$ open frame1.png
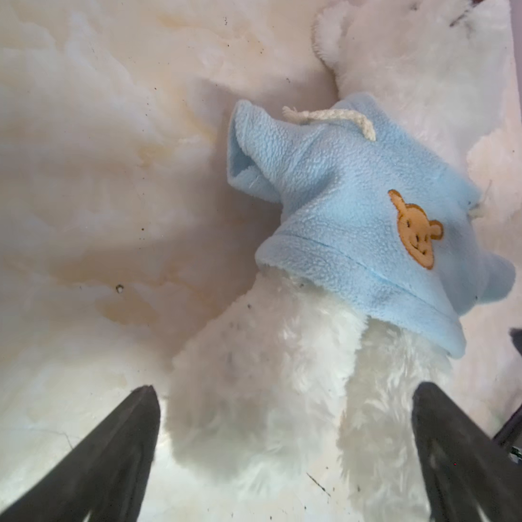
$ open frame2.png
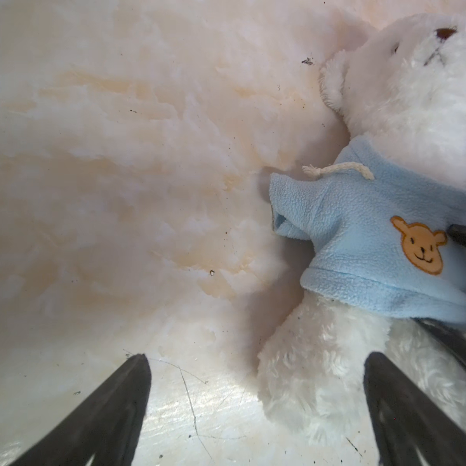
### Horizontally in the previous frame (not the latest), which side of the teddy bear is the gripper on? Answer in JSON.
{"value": "left"}

